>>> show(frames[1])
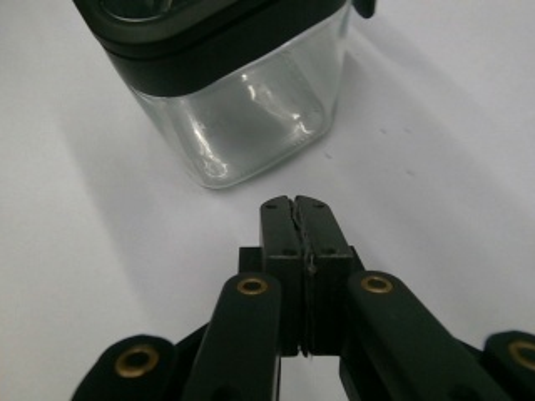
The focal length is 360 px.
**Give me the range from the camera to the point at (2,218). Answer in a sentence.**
Looking through the camera, the point at (2,218) is about 0.163 m away.

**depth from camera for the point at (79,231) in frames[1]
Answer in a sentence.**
Looking through the camera, the point at (79,231) in frames[1] is about 0.157 m away.

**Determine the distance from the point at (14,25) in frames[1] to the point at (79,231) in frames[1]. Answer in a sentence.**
A straight line from the point at (14,25) in frames[1] to the point at (79,231) in frames[1] would be 0.144 m long.

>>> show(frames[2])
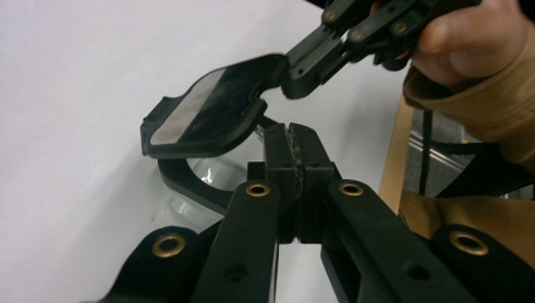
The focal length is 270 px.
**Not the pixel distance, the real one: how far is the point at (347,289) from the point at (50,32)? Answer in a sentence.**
The distance from the point at (347,289) to the point at (50,32) is 0.367 m.

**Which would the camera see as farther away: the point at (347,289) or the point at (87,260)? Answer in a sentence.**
Between the point at (347,289) and the point at (87,260), the more distant from the lens is the point at (87,260).

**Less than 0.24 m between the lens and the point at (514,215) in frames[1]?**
Yep.

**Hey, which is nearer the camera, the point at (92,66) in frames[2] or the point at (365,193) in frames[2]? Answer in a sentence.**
From the camera's viewpoint, the closer of the point at (92,66) in frames[2] and the point at (365,193) in frames[2] is the point at (365,193) in frames[2].

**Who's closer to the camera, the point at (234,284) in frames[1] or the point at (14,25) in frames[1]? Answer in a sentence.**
In the depth comparison of the point at (234,284) in frames[1] and the point at (14,25) in frames[1], the closer one is the point at (234,284) in frames[1].

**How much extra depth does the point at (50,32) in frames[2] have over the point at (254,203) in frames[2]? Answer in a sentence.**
The distance from the camera to the point at (50,32) in frames[2] exceeds that to the point at (254,203) in frames[2] by 0.214 m.

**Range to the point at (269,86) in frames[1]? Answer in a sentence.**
The estimated depth of the point at (269,86) in frames[1] from the camera is 0.169 m.

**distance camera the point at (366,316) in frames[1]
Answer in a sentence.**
In camera coordinates, the point at (366,316) in frames[1] has a depth of 0.061 m.

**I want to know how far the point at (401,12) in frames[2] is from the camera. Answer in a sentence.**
The depth of the point at (401,12) in frames[2] is 0.144 m.

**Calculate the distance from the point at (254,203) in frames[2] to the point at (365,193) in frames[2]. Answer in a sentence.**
Going straight from the point at (254,203) in frames[2] to the point at (365,193) in frames[2] covers 0.031 m.

